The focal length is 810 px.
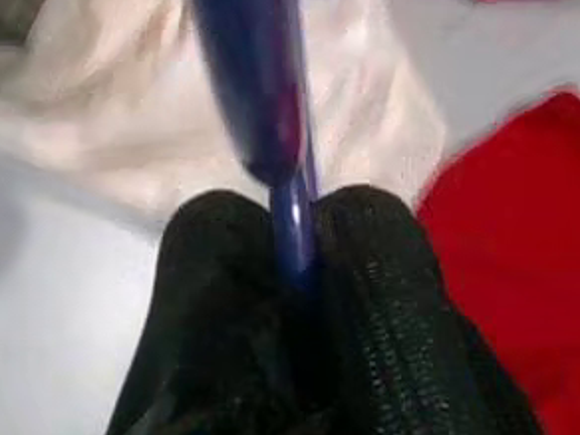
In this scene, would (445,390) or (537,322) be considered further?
(537,322)

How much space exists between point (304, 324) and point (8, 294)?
21.5 cm

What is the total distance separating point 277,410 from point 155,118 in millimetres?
261

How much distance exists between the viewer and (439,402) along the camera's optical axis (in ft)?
0.202

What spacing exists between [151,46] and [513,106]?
19.6 centimetres

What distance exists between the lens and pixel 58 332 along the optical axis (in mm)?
266

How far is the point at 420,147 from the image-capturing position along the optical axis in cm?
35.8

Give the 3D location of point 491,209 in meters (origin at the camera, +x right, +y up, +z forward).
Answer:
(0.087, 0.004, 0.357)

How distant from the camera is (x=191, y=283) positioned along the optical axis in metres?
0.075

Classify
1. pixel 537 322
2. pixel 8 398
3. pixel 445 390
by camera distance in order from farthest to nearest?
pixel 537 322, pixel 8 398, pixel 445 390

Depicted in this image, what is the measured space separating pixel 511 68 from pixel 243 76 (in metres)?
0.405

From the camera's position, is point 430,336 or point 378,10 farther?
point 378,10

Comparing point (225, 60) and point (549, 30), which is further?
point (549, 30)

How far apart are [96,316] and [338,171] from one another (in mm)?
114

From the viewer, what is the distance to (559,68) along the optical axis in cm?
45.5

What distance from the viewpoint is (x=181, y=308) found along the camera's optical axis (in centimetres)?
7.2

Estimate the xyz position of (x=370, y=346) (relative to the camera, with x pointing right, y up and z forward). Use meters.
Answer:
(0.006, -0.010, 0.067)

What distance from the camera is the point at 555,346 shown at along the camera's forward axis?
313 millimetres

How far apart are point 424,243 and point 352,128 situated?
0.263 metres

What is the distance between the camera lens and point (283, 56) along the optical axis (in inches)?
2.53

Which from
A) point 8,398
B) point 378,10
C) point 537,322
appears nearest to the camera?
point 8,398

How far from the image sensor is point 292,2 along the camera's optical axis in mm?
62

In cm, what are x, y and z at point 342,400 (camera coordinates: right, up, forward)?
(0.4, -1.5, 6.5)
